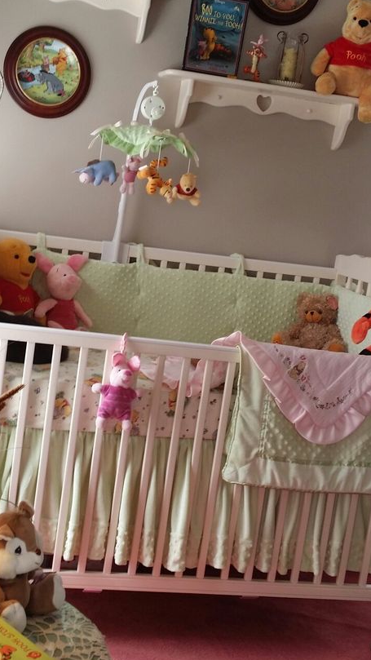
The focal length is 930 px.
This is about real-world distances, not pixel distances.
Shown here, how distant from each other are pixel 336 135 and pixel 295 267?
1.57 feet

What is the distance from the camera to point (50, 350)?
2.69 metres

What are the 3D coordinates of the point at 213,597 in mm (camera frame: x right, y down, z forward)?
(82, 792, 2754)

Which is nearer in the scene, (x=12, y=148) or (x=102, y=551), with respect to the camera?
(x=102, y=551)

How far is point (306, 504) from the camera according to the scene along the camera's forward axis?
2427 mm

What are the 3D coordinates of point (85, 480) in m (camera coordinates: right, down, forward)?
(-0.25, 0.38, 2.33)

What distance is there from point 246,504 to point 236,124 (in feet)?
4.66

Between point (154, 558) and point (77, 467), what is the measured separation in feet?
1.08

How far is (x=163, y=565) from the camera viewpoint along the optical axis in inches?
102

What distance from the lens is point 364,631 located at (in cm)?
266

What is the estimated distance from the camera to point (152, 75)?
3.11 m

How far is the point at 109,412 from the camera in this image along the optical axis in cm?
223

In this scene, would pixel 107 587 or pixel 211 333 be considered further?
pixel 211 333

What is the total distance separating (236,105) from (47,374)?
1282 millimetres

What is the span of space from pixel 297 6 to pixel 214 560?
189cm

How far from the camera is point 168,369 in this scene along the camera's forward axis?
2.67m

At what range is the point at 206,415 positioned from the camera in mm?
2365

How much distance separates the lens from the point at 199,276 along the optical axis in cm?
311

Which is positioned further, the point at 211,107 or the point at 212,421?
the point at 211,107

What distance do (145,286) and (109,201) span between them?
1.08 feet

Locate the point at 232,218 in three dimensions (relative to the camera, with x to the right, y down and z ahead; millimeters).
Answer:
(165, -392, 3268)
